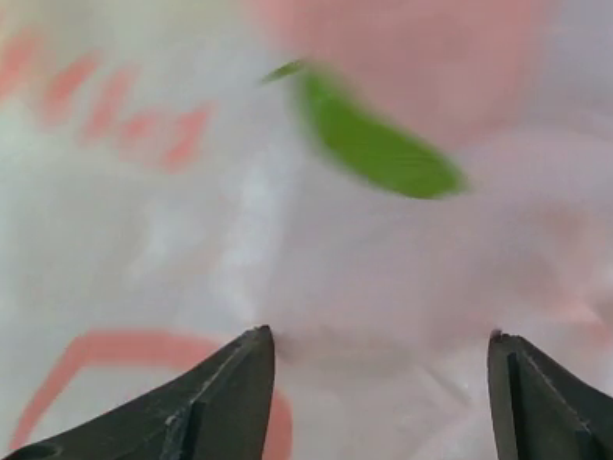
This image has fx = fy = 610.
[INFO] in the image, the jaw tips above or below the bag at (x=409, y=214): below
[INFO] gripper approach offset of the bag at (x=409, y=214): 3.4 in
